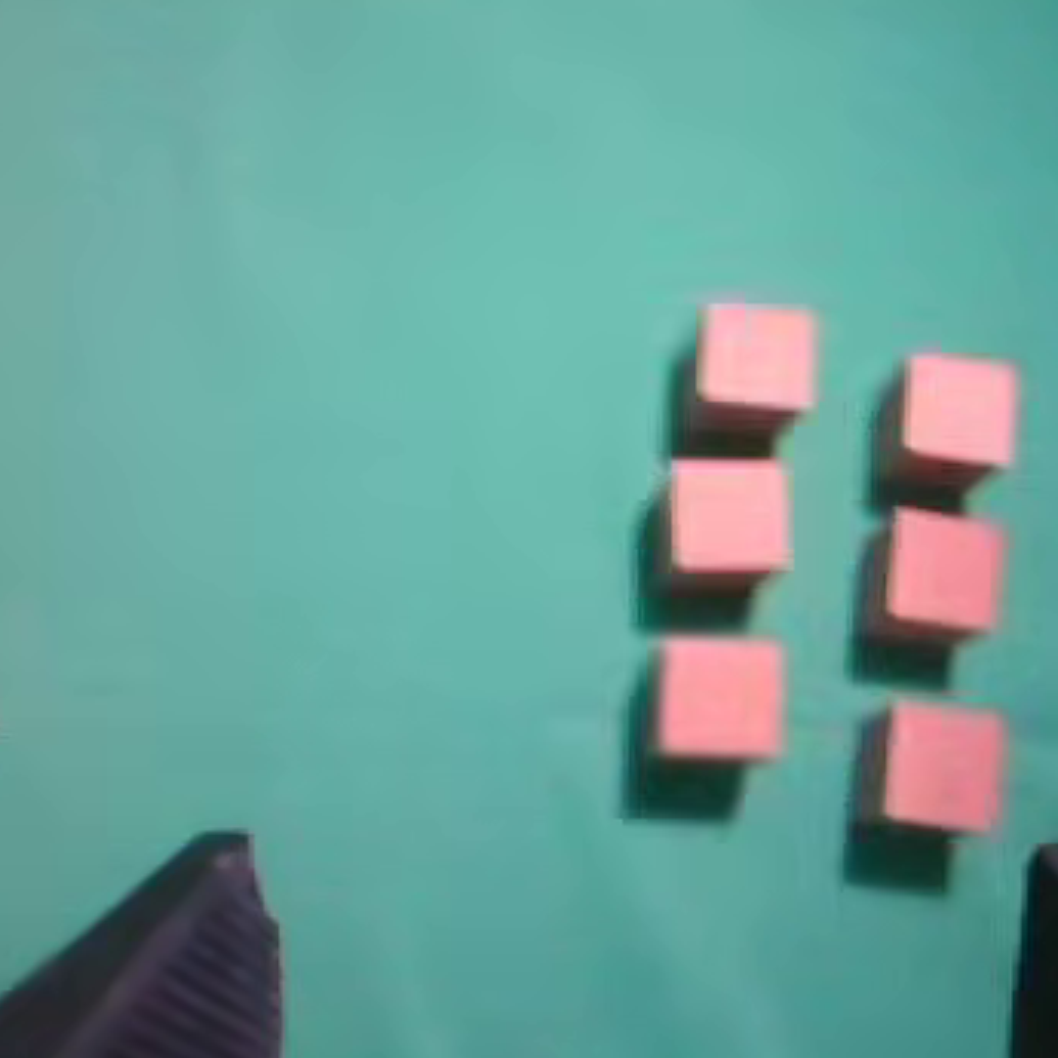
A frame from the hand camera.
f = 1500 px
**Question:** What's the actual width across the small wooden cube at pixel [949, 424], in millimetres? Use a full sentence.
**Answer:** The physical width of the small wooden cube at pixel [949, 424] comes out to 37 millimetres.

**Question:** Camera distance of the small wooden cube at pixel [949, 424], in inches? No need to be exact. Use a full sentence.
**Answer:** The small wooden cube at pixel [949, 424] is at a depth of 17 inches.

